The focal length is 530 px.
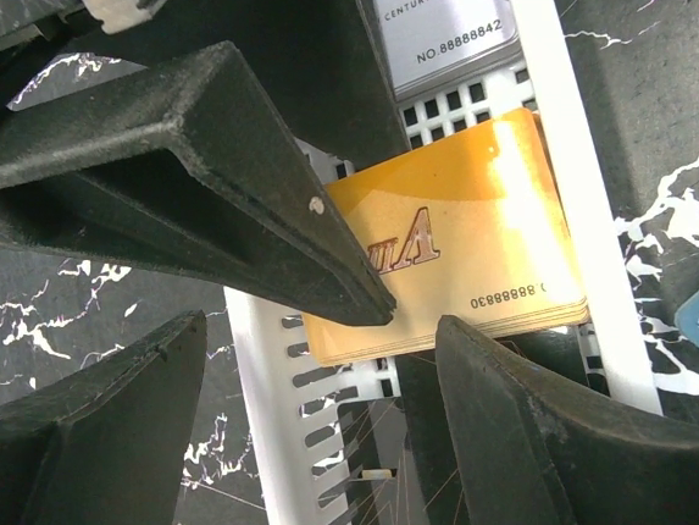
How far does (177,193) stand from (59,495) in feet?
0.18

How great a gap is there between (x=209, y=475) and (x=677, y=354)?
0.18 m

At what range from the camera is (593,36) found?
0.15 m

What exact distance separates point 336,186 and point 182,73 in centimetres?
9.6

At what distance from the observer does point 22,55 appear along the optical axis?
99 mm

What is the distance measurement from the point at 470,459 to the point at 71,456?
83 millimetres

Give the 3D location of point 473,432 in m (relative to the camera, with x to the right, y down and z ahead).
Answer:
(0.027, 0.037, 0.115)

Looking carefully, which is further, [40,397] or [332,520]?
[332,520]

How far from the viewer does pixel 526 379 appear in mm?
96

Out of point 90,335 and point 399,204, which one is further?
point 90,335

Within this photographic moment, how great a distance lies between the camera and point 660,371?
146 millimetres

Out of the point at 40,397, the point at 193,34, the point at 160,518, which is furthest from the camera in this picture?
the point at 193,34

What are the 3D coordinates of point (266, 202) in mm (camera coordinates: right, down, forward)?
(-14, -10, 86)

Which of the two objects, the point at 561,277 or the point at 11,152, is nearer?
the point at 11,152

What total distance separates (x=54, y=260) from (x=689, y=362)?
0.934ft

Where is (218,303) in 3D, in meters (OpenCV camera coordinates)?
(-0.055, 0.017, 0.221)

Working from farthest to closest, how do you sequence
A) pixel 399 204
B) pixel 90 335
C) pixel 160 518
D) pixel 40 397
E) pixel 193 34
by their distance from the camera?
1. pixel 90 335
2. pixel 399 204
3. pixel 193 34
4. pixel 160 518
5. pixel 40 397

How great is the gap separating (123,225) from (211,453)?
0.14 metres

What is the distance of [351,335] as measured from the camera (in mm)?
169

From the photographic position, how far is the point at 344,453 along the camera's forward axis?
0.591 ft

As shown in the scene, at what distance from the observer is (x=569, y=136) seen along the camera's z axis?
0.389 ft

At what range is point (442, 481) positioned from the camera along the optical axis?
0.528 feet

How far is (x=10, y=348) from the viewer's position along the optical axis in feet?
0.98
